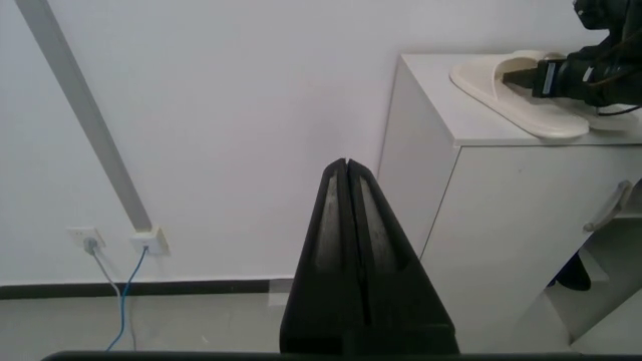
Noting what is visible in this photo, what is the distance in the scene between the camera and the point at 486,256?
0.48 meters

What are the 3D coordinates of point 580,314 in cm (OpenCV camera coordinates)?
(60.3, 29.9, 76.0)

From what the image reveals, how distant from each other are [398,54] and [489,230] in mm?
315

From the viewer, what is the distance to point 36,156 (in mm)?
652

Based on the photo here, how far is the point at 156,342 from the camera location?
89.4cm

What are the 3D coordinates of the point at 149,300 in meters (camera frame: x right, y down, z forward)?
(-0.502, 0.340, 0.972)

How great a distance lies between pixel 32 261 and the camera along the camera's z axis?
86.7 cm

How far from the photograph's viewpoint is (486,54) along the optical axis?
0.56 m

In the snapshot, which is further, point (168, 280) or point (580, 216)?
point (168, 280)

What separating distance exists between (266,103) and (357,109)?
0.17m

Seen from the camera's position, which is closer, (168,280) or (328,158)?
(328,158)

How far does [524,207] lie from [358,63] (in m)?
0.34

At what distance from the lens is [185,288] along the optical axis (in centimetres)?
95.3

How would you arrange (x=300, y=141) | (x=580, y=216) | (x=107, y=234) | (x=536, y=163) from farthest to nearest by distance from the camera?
(x=107, y=234), (x=300, y=141), (x=580, y=216), (x=536, y=163)

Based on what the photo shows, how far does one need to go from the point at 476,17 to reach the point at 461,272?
1.325ft

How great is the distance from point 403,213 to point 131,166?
0.54 m

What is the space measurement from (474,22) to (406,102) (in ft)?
0.58

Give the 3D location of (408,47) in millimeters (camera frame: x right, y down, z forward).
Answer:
(147, -228, 546)

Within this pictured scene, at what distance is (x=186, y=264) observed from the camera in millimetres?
894

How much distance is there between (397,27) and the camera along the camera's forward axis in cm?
52.7

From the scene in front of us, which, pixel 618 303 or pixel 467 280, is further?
pixel 618 303

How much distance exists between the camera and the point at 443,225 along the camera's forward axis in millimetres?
425

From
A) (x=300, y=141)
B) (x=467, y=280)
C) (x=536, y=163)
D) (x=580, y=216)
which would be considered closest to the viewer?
(x=536, y=163)
